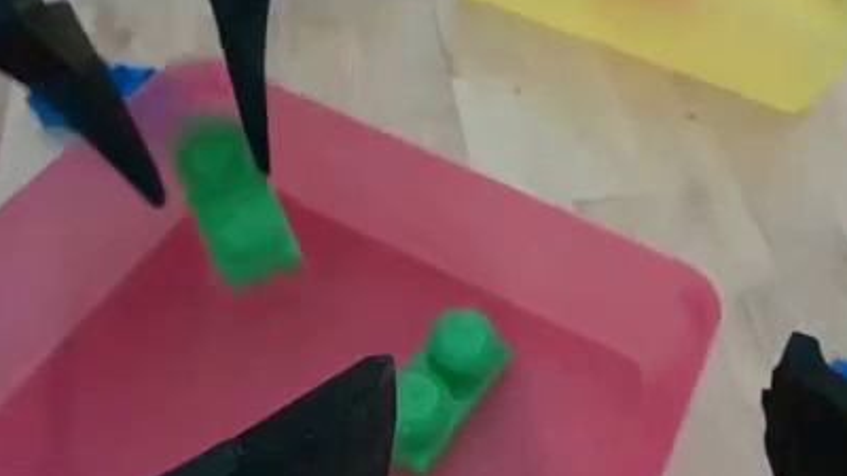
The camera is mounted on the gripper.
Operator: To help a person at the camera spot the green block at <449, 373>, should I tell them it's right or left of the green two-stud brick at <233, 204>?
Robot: right
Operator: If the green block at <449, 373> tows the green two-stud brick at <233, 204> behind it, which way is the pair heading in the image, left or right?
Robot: right
